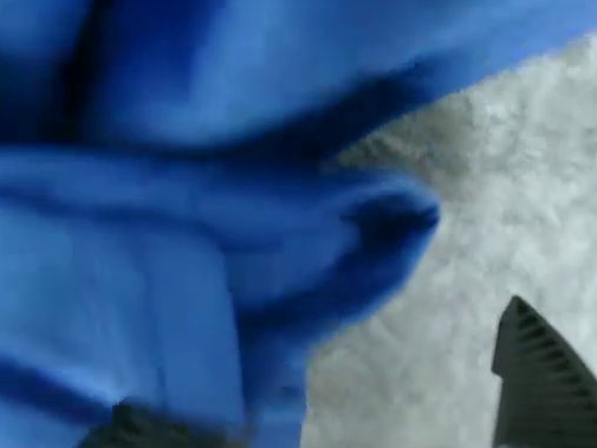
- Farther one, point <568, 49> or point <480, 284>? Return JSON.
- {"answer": "point <480, 284>"}
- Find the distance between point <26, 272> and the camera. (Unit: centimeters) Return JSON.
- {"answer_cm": 8.6}
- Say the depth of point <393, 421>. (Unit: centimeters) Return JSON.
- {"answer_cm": 16.6}
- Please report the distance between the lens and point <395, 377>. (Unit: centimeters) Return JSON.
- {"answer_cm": 15.7}
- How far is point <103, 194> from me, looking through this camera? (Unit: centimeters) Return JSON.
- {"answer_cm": 8.8}
